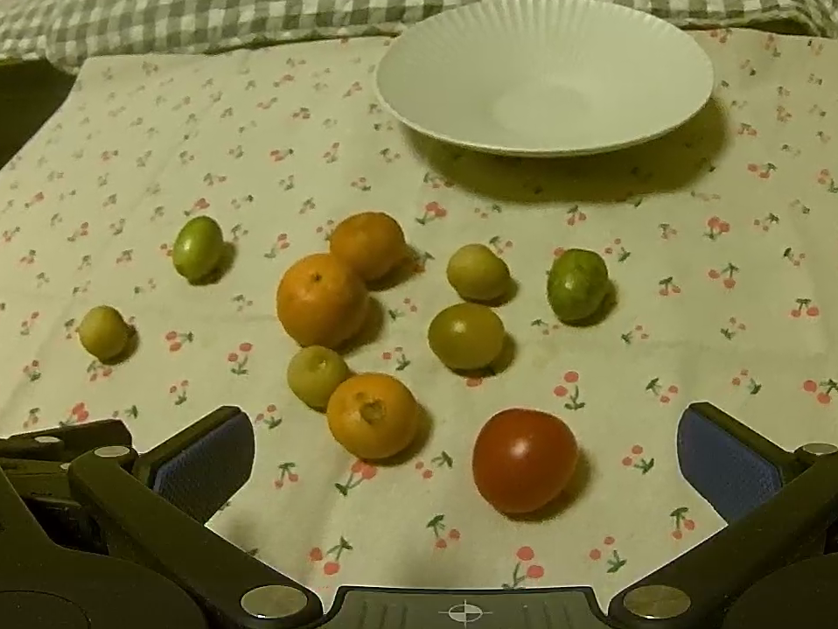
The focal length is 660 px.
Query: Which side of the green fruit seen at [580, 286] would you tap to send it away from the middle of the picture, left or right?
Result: Left
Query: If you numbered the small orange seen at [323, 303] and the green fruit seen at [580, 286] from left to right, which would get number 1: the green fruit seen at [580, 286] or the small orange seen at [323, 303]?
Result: The small orange
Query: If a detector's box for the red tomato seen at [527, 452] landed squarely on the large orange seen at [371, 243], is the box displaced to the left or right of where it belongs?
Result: Left
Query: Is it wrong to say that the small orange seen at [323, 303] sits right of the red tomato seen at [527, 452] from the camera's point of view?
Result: Yes
